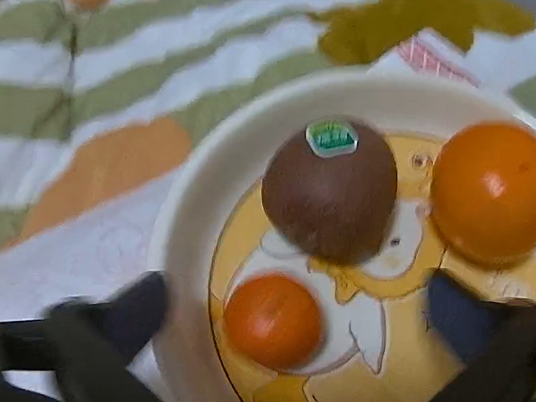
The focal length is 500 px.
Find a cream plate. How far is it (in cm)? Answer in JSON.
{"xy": [192, 195], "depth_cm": 19.3}
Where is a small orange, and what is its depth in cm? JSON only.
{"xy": [273, 323], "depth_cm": 16.2}
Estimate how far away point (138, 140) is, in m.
0.42
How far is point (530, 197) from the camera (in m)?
0.18
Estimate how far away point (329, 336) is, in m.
0.19
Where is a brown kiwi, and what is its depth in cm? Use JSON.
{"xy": [330, 202], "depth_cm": 18.4}
